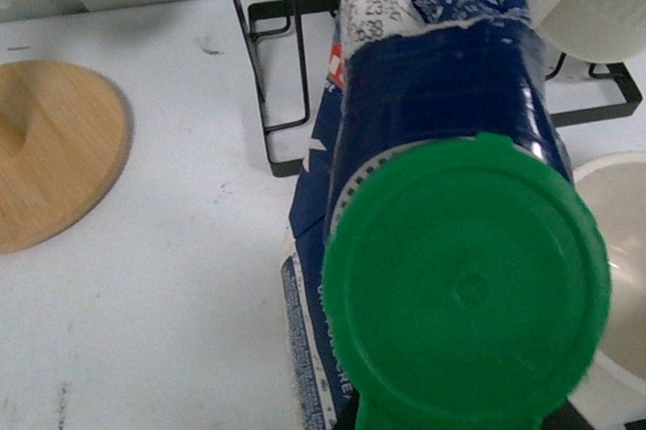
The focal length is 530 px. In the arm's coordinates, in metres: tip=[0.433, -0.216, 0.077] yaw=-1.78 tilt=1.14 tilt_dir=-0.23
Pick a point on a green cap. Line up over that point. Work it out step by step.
Green cap: pixel (469, 303)
Where the gripper would land: (430, 301)
Offset right in the image ≈ -0.001 m
Offset up in the image ≈ -0.019 m
Image right, in the arm's axes = (cos(yaw), sin(yaw)) = (cos(-1.78), sin(-1.78)) = (-0.208, -0.978)
Image up, in the arm's axes = (-sin(yaw), cos(yaw)) = (0.978, -0.208)
Move = offset right × image right + offset up × image up = -0.001 × (-0.208, -0.978) + (-0.019) × (0.978, -0.208) = (-0.018, 0.005) m
Target = tip + move = (0.433, -0.216) + (-0.018, 0.005) = (0.415, -0.211) m
Distance to move = √((-0.018)² + 0.005²) = 0.019 m
Lined up already (within 0.02 m)? 0.019 < 0.02, so yes
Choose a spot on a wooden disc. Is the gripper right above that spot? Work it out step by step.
Wooden disc: pixel (29, 150)
Where the gripper would land: (430, 301)
Offset right in the image ≈ -0.193 m
Offset up in the image ≈ 0.137 m
Image right, in the arm's axes = (cos(yaw), sin(yaw)) = (cos(-1.78), sin(-1.78)) = (-0.208, -0.978)
Image up, in the arm's axes = (-sin(yaw), cos(yaw)) = (0.978, -0.208)
Move = offset right × image right + offset up × image up = -0.193 × (-0.208, -0.978) + 0.137 × (0.978, -0.208) = (0.174, 0.160) m
Target = tip + move = (0.433, -0.216) + (0.174, 0.160) = (0.607, -0.056) m
Distance to move = √(0.174² + 0.160²) = 0.236 m
Lined up (within 0.02 m)? 0.236 ≥ 0.02, so no
